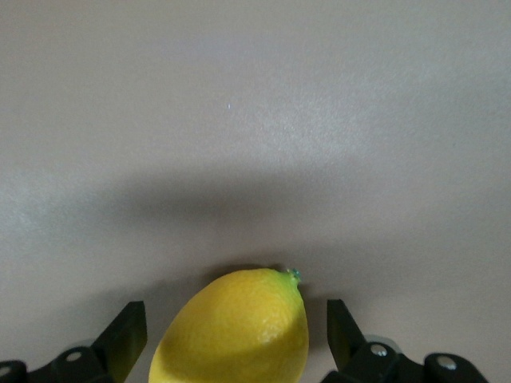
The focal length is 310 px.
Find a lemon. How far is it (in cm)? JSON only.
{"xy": [240, 331], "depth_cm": 13.0}
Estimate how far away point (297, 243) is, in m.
0.18
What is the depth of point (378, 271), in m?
0.18
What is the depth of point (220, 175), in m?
0.17
